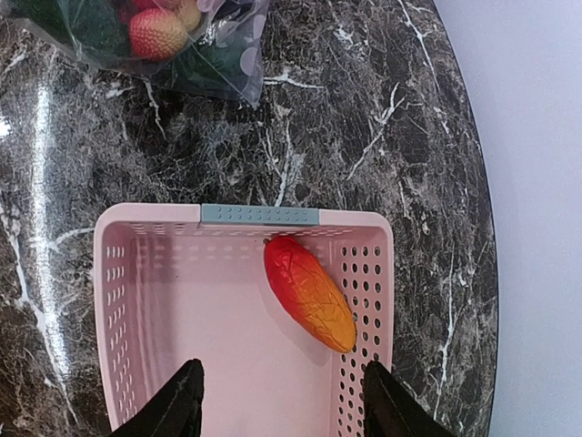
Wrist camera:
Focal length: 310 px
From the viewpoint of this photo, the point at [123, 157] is 24.4 cm away.
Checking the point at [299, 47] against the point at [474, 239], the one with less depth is the point at [299, 47].
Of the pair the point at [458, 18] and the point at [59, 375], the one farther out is the point at [458, 18].
